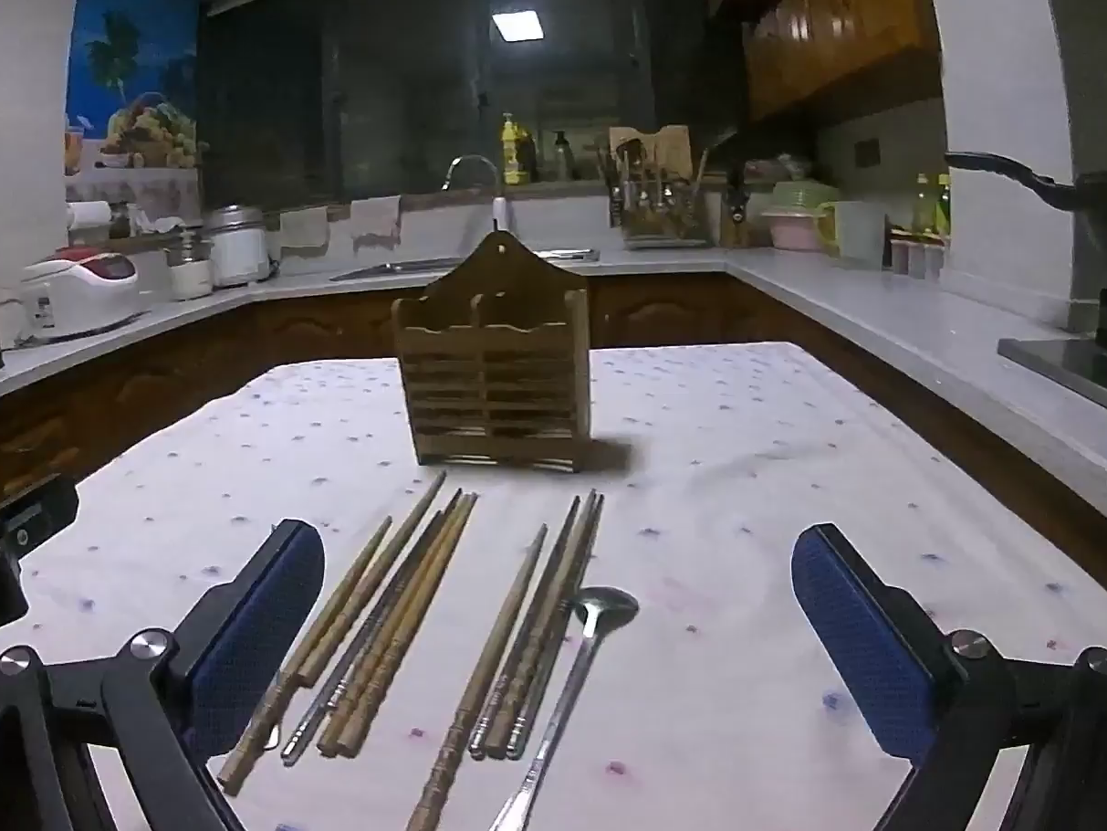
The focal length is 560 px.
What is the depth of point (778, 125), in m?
1.922
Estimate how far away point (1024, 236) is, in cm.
61.0
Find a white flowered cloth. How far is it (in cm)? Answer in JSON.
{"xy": [717, 780], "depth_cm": 16.0}
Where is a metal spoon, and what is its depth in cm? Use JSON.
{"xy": [600, 611], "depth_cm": 27.0}
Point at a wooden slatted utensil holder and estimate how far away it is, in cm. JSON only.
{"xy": [495, 342], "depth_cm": 42.2}
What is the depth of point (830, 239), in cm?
119.8
